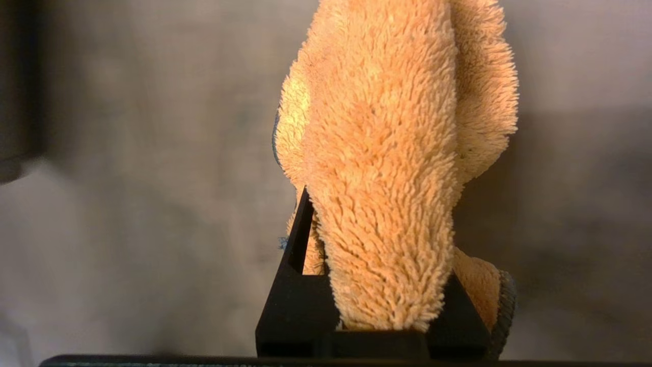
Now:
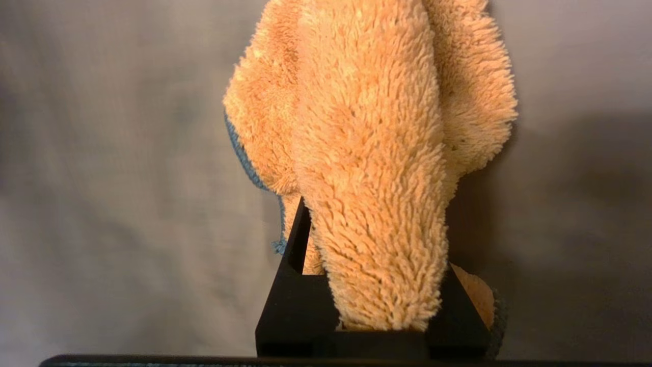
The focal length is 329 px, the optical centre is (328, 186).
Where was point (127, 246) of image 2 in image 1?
[182, 224]
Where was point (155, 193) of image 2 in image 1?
[214, 178]
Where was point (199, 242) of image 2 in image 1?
[247, 217]
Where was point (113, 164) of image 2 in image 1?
[182, 156]
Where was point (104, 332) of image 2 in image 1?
[148, 305]
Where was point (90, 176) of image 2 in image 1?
[160, 165]
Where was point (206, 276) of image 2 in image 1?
[249, 246]
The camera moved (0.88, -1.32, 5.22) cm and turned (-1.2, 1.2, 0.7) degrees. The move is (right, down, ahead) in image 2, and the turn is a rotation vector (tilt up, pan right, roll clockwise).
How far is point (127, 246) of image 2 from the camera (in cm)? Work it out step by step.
In image 1: (182, 224)
Lens distortion: small
Corrected for the turn = (182, 224) rotated by (1.2, -1.2, -0.7) degrees = (174, 219)
Shift in x = 174 - 127 = 47 px
Pixels from centre = 174 - 328 = -154 px
Depth = (focal length · move right - pixels from centre · move ahead) / shift = (329 · 0.88 - (-154) · 5.22) / 47 = (289.52 - (-803.88)) / 47 = 1093.4 / 47 = 23.3 cm
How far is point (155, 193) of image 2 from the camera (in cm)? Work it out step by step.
In image 1: (214, 178)
Lens distortion: small
Corrected for the turn = (214, 178) rotated by (1.2, -1.2, -0.7) degrees = (206, 172)
Shift in x = 206 - 155 = 51 px
Pixels from centre = 206 - 328 = -122 px
Depth = (focal length · move right - pixels from centre · move ahead) / shift = (329 · 0.88 - (-122) · 5.22) / 51 = (289.52 - (-636.84)) / 51 = 926.36 / 51 = 18.2 cm
